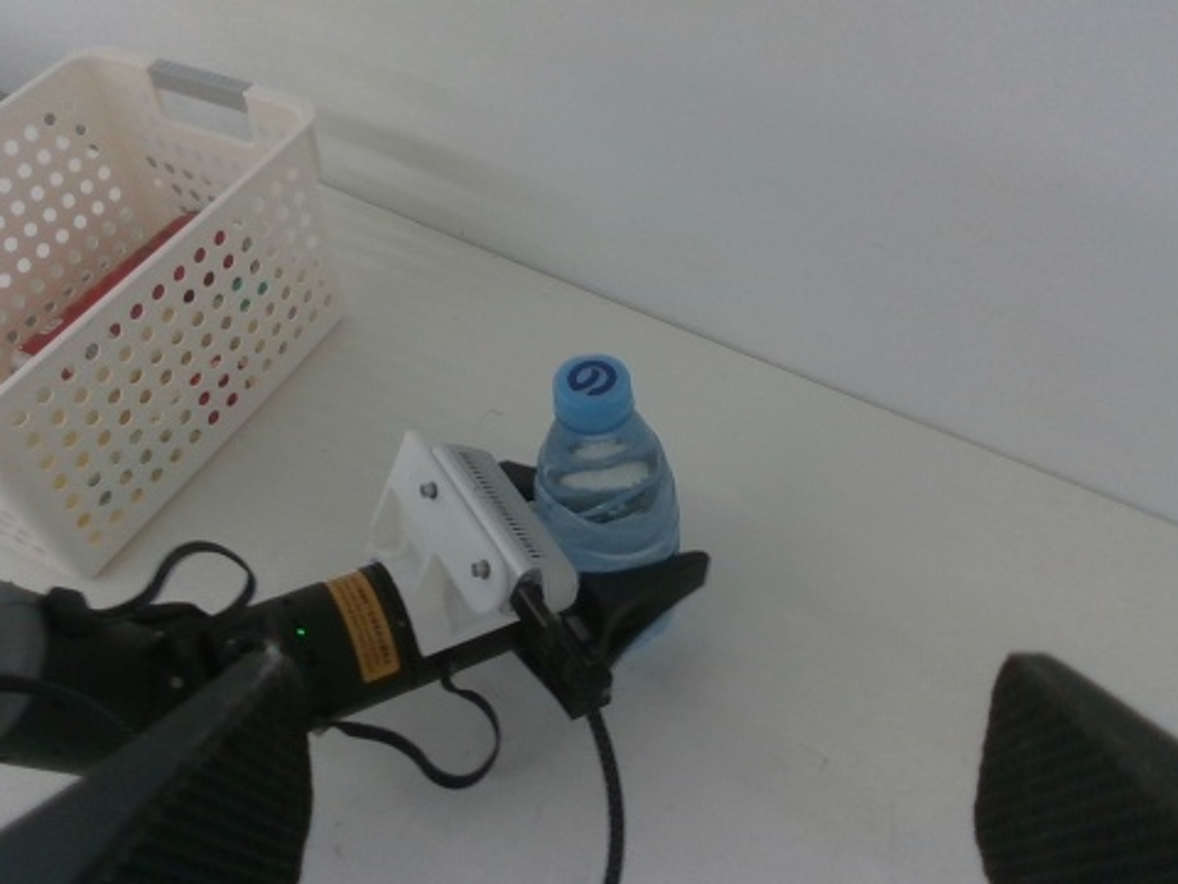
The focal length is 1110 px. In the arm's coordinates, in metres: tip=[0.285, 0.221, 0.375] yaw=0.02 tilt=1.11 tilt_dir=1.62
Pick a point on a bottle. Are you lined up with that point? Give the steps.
Bottle: at (602, 470)
Where the gripper would land if it went straight down: below the image
Offset right in the image ≈ -0.012 m
Offset up in the image ≈ 0.239 m
Image right, in the arm's axes = (cos(yaw), sin(yaw)) = (cos(0.02), sin(0.02)) = (1.000, 0.020)
Image up, in the arm's axes = (-sin(yaw), cos(yaw)) = (-0.020, 1.000)
Move = offset right × image right + offset up × image up = -0.012 × (1.000, 0.020) + 0.239 × (-0.020, 1.000) = (-0.017, 0.239) m
Target = tip + move = (0.285, 0.221) + (-0.017, 0.239) = (0.268, 0.460) m
Distance to move = √((-0.017)² + 0.239²) = 0.240 m
Lined up (within 0.02 m)? 0.240 ≥ 0.02, so no
